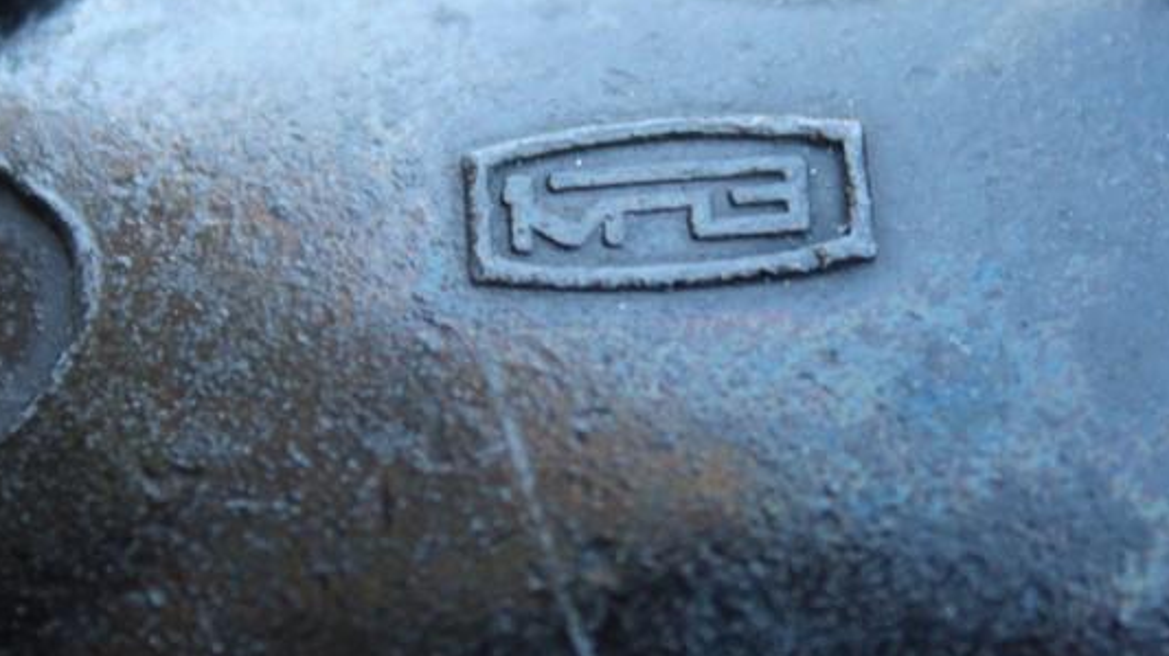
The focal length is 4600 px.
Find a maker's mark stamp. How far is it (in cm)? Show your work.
Position in the image: (667, 200)
Opposite edges: (468, 216), (863, 189)
Size in the image = √((863 − 468)² + (216 − 189)²) = 396 px
Real size ≈ 1.2 cm
Distance from the camera = focal length × real size / size in the image = 4600 × 1.2 / 396 = 13.9 cm
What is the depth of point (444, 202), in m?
0.138
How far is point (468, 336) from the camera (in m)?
0.136
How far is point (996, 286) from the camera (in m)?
0.136
